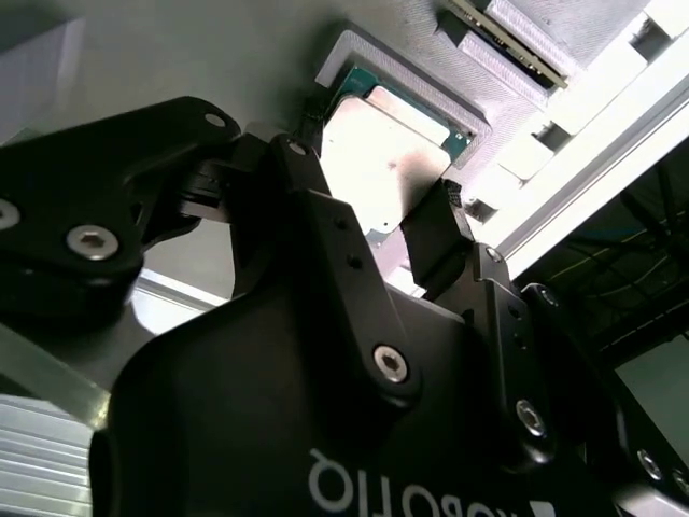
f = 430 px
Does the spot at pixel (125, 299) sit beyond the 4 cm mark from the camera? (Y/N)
Y
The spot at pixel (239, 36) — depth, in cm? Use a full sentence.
The range from the camera to the spot at pixel (239, 36) is 13.2 cm.
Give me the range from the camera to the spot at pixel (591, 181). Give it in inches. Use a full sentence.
Measured from the camera, the spot at pixel (591, 181) is 6.8 in away.
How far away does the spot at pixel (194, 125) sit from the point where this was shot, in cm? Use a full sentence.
In camera coordinates, the spot at pixel (194, 125) has a depth of 10.1 cm.
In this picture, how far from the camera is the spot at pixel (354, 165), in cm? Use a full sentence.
The camera sees the spot at pixel (354, 165) at a depth of 15.1 cm.
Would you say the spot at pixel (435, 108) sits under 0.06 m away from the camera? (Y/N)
N
